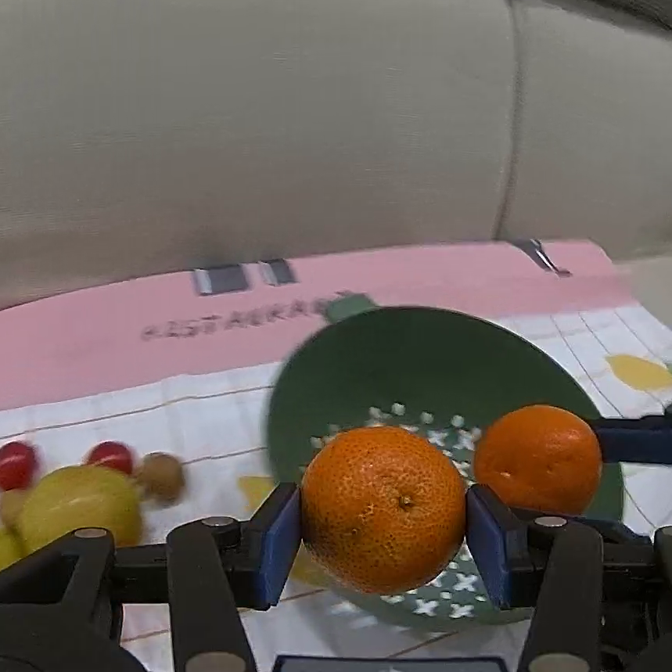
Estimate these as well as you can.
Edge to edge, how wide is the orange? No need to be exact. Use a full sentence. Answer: The real width of the orange is roughly 4 centimeters.
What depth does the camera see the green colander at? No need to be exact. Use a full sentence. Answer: The depth of the green colander is 36 centimeters.
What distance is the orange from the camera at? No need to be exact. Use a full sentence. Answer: The orange lies at roughly 12 centimeters from the camera.
